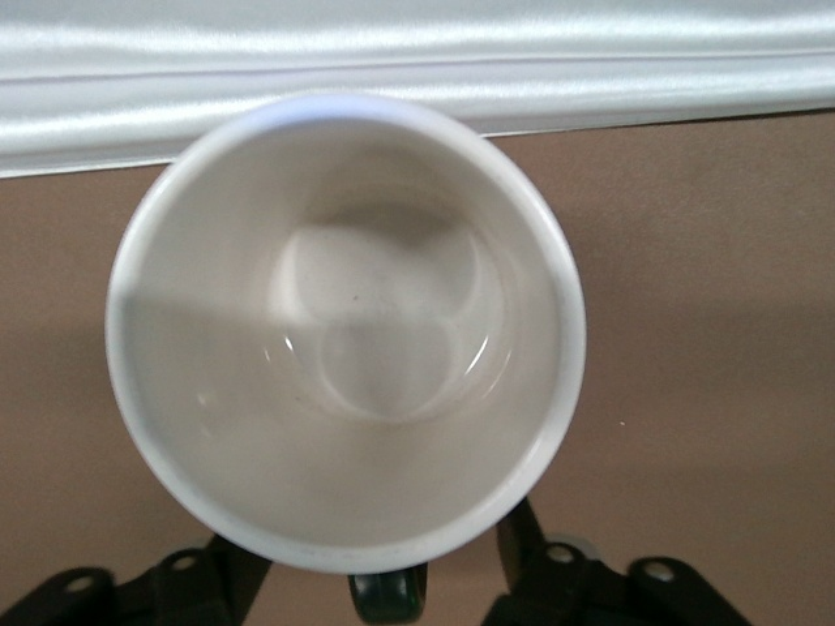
[INFO] distance camera to the white mug seen at x=346, y=318: 17.2 centimeters
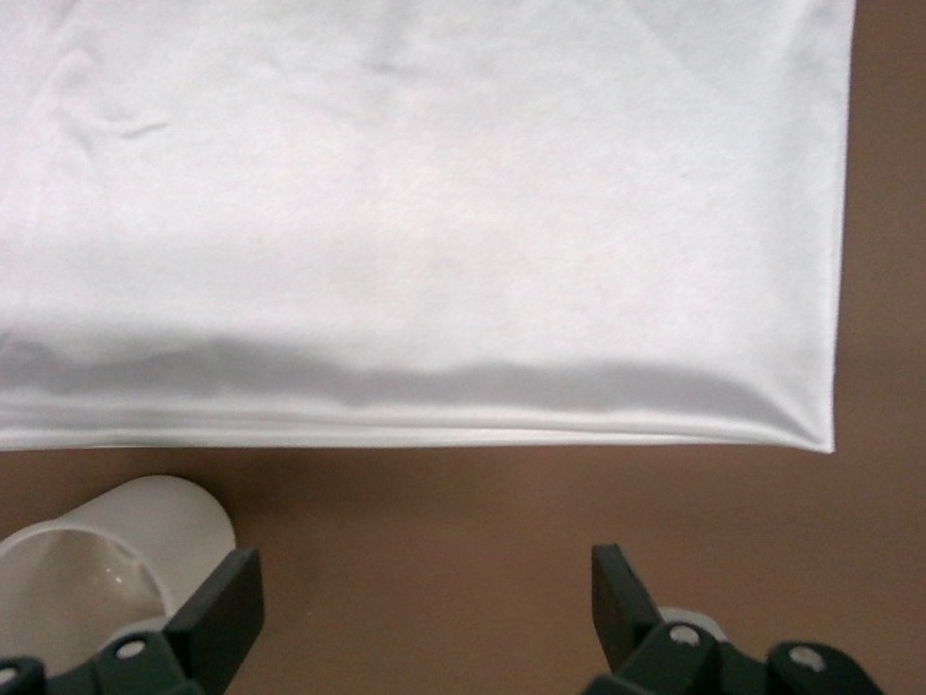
[INFO] distance camera to the cup seen at x=104, y=571: 31.2 centimeters
